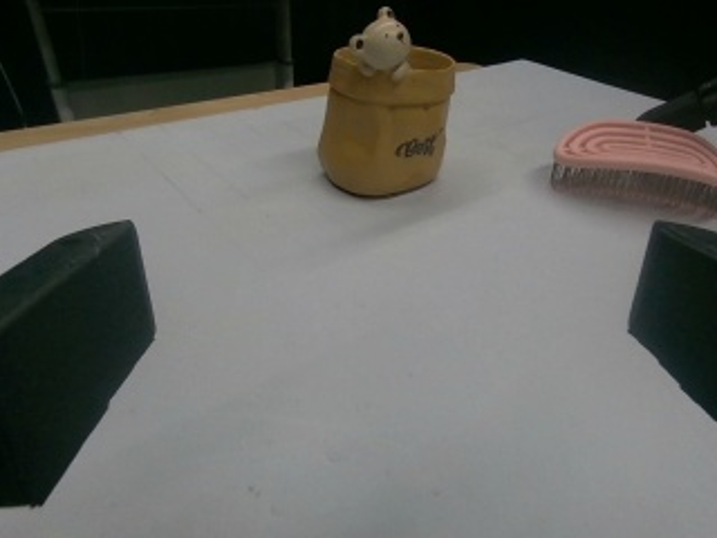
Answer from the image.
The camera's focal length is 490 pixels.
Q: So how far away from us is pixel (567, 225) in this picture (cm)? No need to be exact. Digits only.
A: 30
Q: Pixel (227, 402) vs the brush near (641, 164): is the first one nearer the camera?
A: Yes
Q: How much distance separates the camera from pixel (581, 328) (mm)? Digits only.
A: 220
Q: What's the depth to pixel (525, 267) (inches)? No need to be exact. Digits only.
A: 10
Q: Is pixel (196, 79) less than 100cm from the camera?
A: No
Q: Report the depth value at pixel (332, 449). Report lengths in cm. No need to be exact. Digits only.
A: 16
